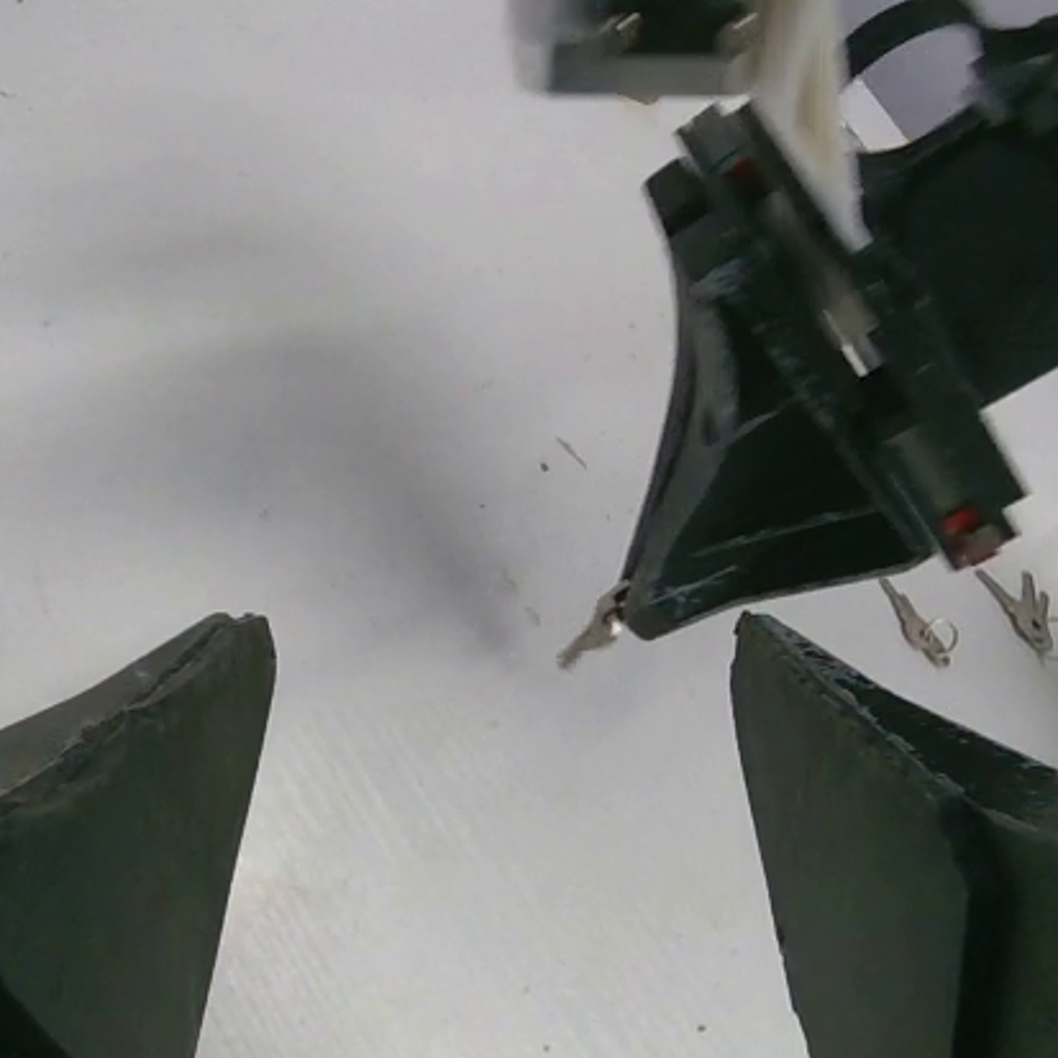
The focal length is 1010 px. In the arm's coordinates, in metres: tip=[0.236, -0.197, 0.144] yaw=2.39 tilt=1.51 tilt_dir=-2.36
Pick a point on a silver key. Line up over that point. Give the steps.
Silver key: pixel (572, 657)
Where the gripper would land: (221, 851)
Gap right in the picture ≈ 0.100 m
Gap up in the picture ≈ 0.077 m
Picture right, in the arm's axes = (cos(yaw), sin(yaw)) = (cos(2.39), sin(2.39)) = (-0.731, 0.683)
Picture up, in the arm's axes = (-sin(yaw), cos(yaw)) = (-0.683, -0.731)
Move = gap right · picture right + gap up · picture up = 0.100 · (-0.731, 0.683) + 0.077 · (-0.683, -0.731) = (-0.126, 0.012) m
Goal = tip + move = (0.236, -0.197) + (-0.126, 0.012) = (0.110, -0.185) m
Distance to move = √((-0.126)² + 0.012²) = 0.127 m
Lined up before moving (within 0.02 m)? 0.127 ≥ 0.02, so no
